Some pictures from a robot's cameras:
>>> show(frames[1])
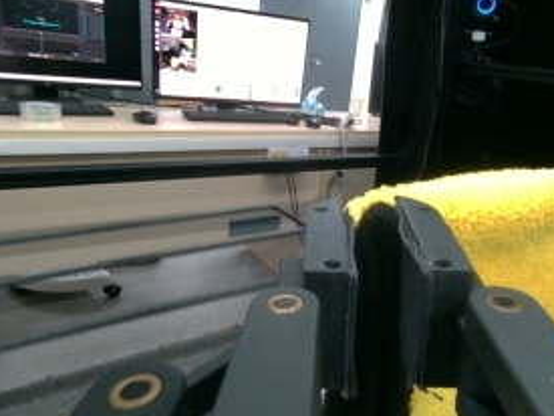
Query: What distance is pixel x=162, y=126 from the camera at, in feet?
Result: about 4.7 ft
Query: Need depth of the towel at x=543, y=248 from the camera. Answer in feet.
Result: about 0.5 ft
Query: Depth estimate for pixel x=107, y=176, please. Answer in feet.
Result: about 3.3 ft
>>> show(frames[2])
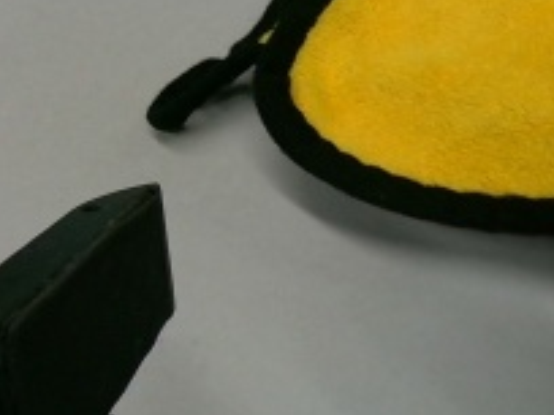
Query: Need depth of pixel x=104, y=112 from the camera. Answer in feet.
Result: about 0.7 ft
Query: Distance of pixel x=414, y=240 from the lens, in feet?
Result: about 0.5 ft
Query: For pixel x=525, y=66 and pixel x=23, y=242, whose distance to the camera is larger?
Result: pixel x=23, y=242
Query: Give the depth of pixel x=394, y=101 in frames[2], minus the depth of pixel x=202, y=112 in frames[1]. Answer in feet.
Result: -4.9 ft
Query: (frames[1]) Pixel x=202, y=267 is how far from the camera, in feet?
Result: about 6.8 ft
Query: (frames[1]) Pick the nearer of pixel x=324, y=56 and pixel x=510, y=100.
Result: pixel x=510, y=100
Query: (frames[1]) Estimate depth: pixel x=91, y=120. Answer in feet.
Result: about 4.6 ft
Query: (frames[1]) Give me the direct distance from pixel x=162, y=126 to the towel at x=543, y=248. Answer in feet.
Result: about 4.5 ft
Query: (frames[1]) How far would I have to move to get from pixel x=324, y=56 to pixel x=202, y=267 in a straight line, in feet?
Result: about 11.4 ft
